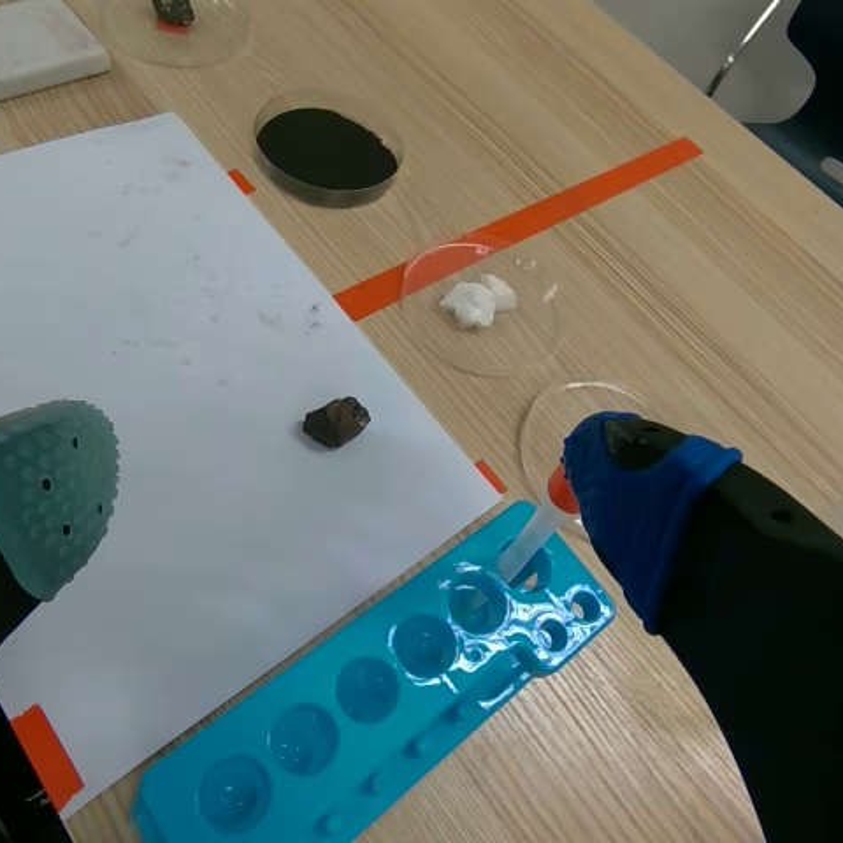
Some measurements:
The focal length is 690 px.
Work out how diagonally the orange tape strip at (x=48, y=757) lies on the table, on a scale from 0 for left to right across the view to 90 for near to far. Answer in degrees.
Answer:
50 deg
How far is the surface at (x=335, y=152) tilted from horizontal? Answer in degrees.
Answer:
3 deg
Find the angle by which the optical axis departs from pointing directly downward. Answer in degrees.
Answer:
33 deg
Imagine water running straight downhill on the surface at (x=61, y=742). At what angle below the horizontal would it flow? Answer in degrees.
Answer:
0 deg
